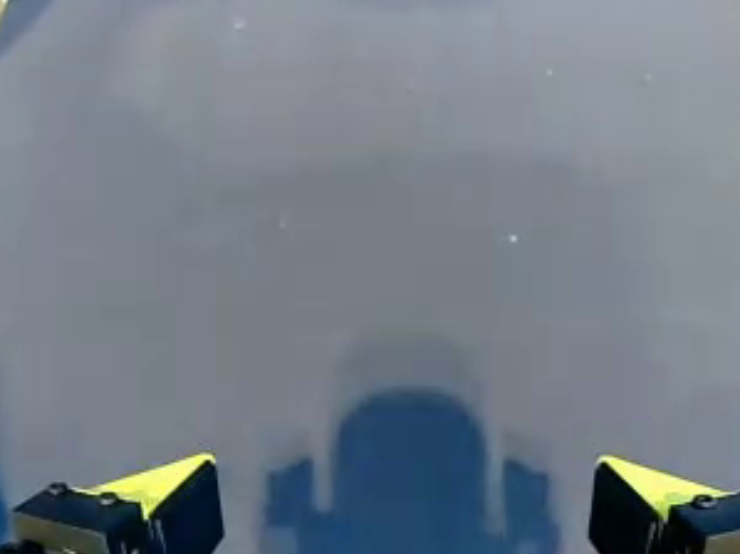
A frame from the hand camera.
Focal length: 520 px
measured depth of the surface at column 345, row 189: 250 mm.
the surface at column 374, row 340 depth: 234 mm.
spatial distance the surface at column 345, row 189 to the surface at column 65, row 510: 202 mm.
